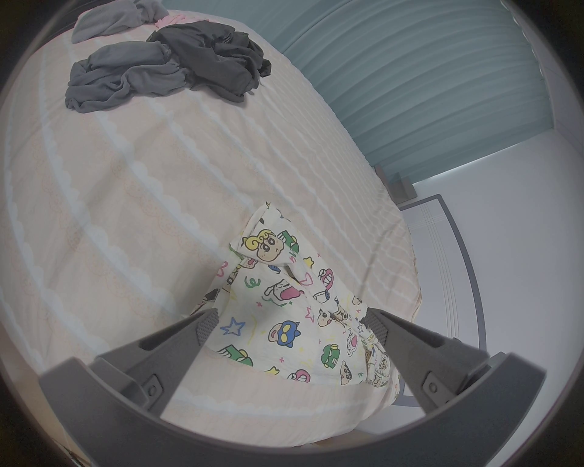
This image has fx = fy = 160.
Query: Please determine whether the point at (245, 146) is closer to the camera than the point at (366, 173). Write 1 for yes and 0 for no.
Result: 1
Query: Along the optical axis, what's the offset from the point at (184, 236) to the point at (270, 326)? (in centimeters)
Result: 2.5
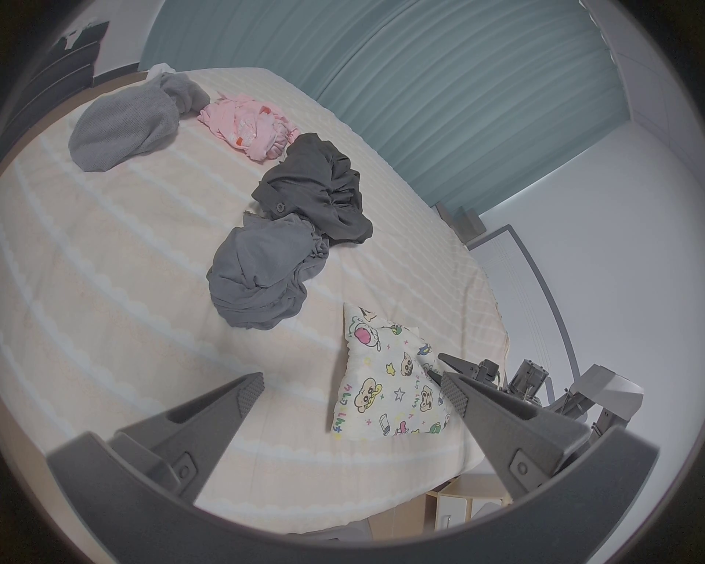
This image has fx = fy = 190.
Query: Please determine whether the point at (324, 270) is closer to the camera than the point at (496, 312). Write 1 for yes and 0 for no.
Result: 1
Query: Along the optical axis, what's the offset from the point at (358, 363) to the point at (252, 212)? (in centimeters)
Result: 4.2
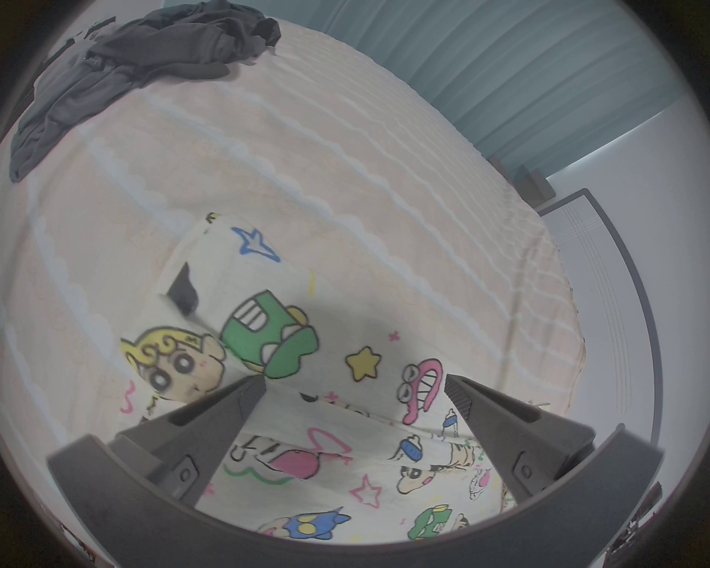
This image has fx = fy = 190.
Query: Please determine whether the point at (495, 217) is closer to the camera than the point at (507, 205). Write 1 for yes and 0 for no.
Result: 1
Query: Along the optical axis, what's the offset from the point at (276, 448) to the point at (355, 191)? (in centimeters)
Result: 9.6
